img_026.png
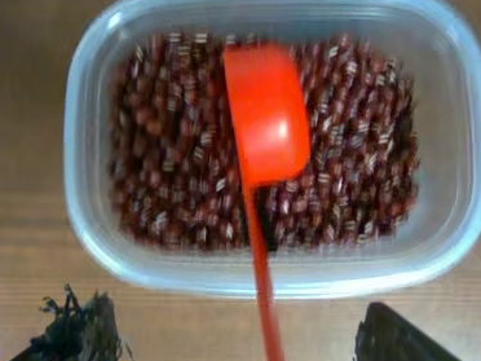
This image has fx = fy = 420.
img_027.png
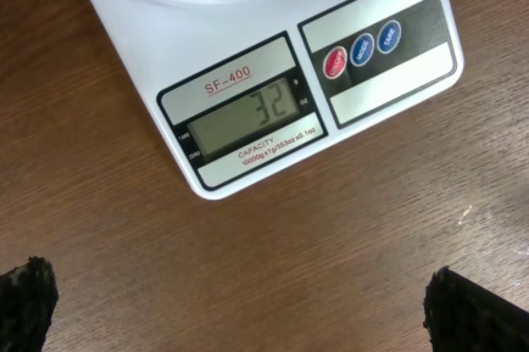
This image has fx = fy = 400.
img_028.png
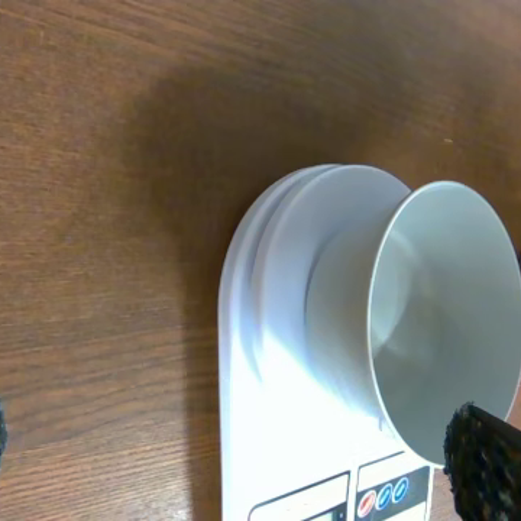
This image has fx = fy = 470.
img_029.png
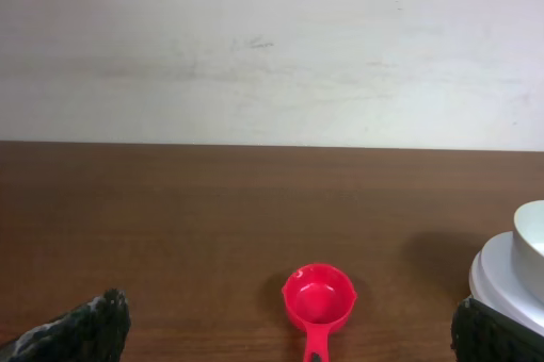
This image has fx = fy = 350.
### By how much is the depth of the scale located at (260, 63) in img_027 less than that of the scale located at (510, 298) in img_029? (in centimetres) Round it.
9 cm

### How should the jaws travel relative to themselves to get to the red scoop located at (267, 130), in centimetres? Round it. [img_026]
right by 1 cm, up by 2 cm, forward by 8 cm

